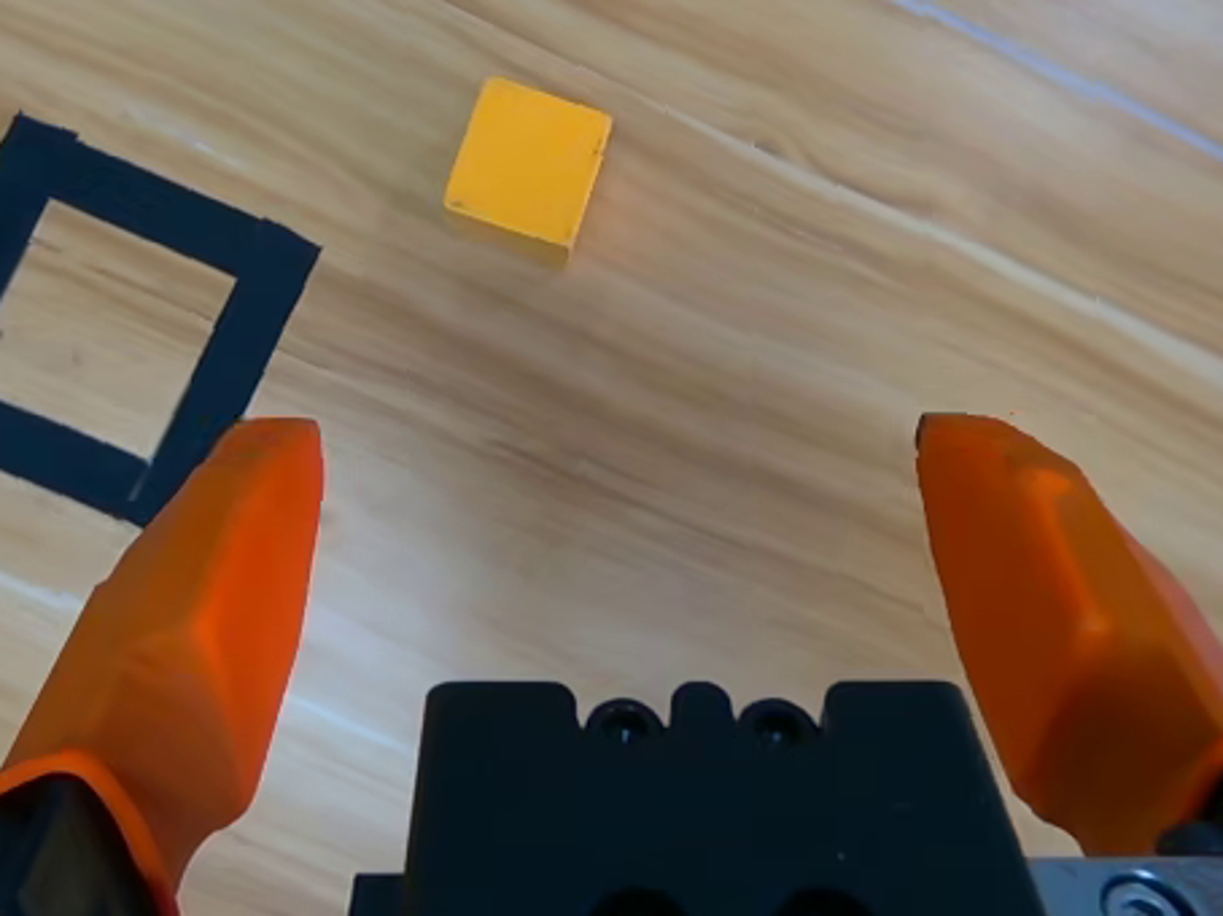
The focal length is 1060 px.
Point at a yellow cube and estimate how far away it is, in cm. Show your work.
Location: (529, 162)
Edges: (505, 230), (551, 95)
Span in pixels = √((551 − 505)² + (230 − 95)²) = 143 px
Real span ≈ 4.1 cm
Depth = focal length × real span ÷ span in pixels = 1060 × 4.1 ÷ 143 = 30.4 cm
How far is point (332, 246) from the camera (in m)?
0.330
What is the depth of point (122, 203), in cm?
32.5
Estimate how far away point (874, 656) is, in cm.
33.8
